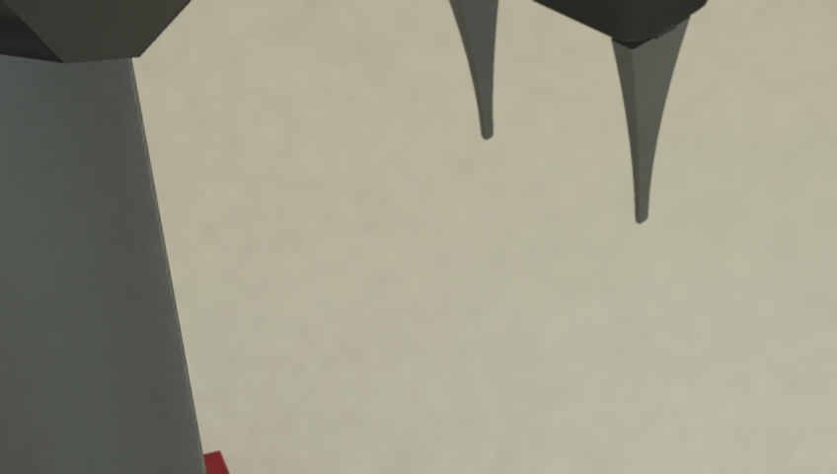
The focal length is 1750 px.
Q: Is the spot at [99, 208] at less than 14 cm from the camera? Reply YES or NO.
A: NO
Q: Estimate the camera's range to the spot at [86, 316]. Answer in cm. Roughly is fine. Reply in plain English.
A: It's 27 cm away.
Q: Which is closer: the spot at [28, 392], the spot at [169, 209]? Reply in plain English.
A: Looks like the spot at [28, 392].
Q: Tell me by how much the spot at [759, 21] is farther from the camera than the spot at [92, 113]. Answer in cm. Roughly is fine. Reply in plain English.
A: Estimated 93 cm.
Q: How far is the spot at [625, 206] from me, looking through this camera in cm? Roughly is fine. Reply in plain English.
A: Roughly 100 cm.
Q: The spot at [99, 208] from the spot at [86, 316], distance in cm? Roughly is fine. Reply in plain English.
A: Somewhere around 2 cm.
